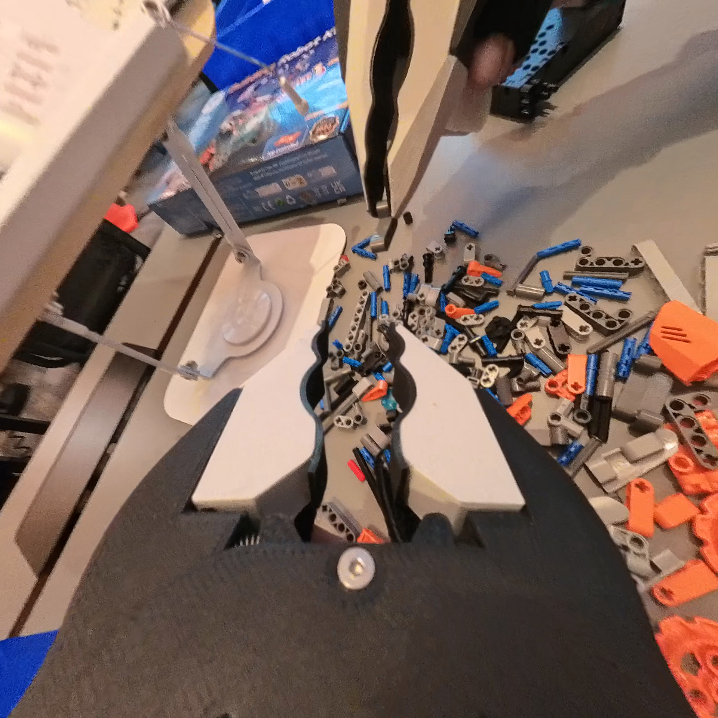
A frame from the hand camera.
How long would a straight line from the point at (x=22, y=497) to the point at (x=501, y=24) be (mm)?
around 624 millimeters
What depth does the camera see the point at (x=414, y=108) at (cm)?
around 13.2 centimeters
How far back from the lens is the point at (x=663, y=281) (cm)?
around 16.1 centimeters
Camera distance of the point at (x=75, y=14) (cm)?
around 16.0 centimeters
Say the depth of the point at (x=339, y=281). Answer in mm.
around 269 millimeters
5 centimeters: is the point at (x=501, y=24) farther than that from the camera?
yes
